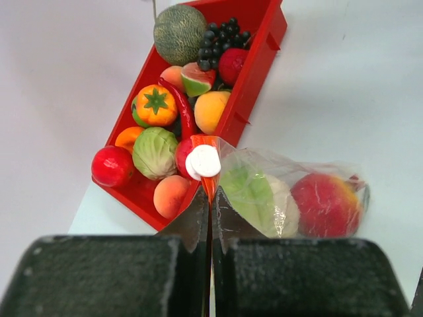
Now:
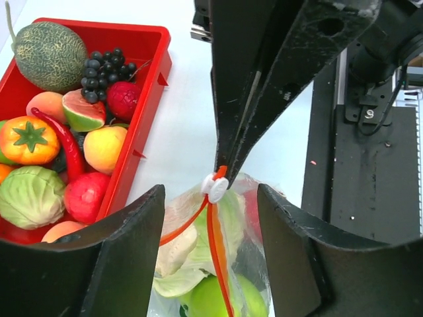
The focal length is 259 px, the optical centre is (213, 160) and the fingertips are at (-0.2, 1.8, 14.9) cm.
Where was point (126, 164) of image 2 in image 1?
[226, 125]
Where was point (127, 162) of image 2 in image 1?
[227, 124]
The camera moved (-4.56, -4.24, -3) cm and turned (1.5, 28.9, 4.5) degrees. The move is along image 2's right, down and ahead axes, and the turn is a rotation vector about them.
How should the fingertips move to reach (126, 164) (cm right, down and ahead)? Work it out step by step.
Match in image 1: (226, 125)
Lens distortion: small
Without the rotation = (226, 125) rotated by (-1.5, -28.9, -4.5) degrees = (84, 133)
Disparity in x = 84 − 126 = -42 px
Pixels from centre = 84 − 213 = -129 px
Depth = (focal length × move right − pixels from centre × move ahead) ÷ disparity = (259 × (-4.56) − (-129) × (-3)) ÷ (-42) = (-1181.04 − 387) ÷ (-42) = -1568.04 ÷ (-42) = 37.3 cm
Right of the camera = (x − centre x) × depth ÷ focal length = (126 − 213) × 37.3 ÷ 259 = -12.5 cm
Down from the camera = (y − centre y) × depth ÷ focal length = (164 − 160) × 37.3 ÷ 259 = 0.6 cm
Offset = (right, down, depth) − fingertips = (-12.5, 0.6, 37.3) − (-0.2, 1.8, 14.9) = (-12.3, -1.2, 22.4) cm
Between the fingers? no
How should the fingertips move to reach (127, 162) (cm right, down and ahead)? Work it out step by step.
Match in image 1: (227, 124)
Lens distortion: small
Without the rotation = (227, 124) rotated by (-1.5, -28.9, -4.5) degrees = (85, 132)
Disparity in x = 85 − 127 = -42 px
Pixels from centre = 85 − 213 = -128 px
Depth = (focal length × move right − pixels from centre × move ahead) ÷ disparity = (259 × (-4.56) − (-128) × (-3)) ÷ (-42) = (-1181.04 − 384) ÷ (-42) = -1565.04 ÷ (-42) = 37.3 cm
Right of the camera ≈ -12.6 cm
Down from the camera ≈ 0.3 cm
Offset = (right, down, depth) − fingertips = (-12.6, 0.3, 37.3) − (-0.2, 1.8, 14.9) = (-12.4, -1.5, 22.4) cm
Between the fingers? no
